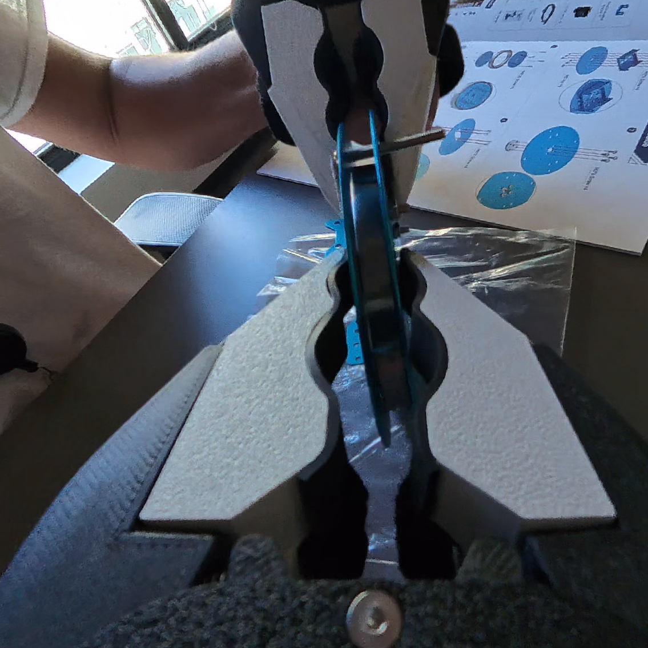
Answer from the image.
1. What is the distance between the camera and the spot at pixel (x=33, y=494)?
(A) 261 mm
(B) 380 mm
(A) 261 mm
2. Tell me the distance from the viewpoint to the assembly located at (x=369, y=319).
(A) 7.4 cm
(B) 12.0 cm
(B) 12.0 cm
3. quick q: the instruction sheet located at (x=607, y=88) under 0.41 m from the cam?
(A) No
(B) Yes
(B) Yes
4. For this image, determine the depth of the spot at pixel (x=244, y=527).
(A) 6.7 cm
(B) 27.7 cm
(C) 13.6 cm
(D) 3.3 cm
(A) 6.7 cm
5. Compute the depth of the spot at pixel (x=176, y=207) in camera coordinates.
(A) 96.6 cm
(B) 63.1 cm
(B) 63.1 cm
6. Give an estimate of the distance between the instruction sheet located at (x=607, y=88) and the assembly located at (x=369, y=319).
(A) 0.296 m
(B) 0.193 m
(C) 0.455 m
(A) 0.296 m
